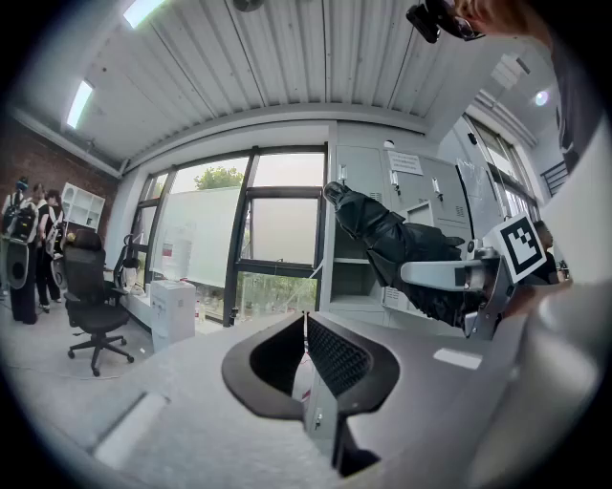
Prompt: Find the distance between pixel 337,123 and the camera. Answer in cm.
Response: About 138.5 cm.

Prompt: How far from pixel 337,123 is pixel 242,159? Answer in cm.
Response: Estimated: 135.1 cm.

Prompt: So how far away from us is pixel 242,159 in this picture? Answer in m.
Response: 1.805 m, roughly.

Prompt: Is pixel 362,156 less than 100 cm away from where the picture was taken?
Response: Yes

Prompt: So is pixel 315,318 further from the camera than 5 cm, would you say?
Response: Yes

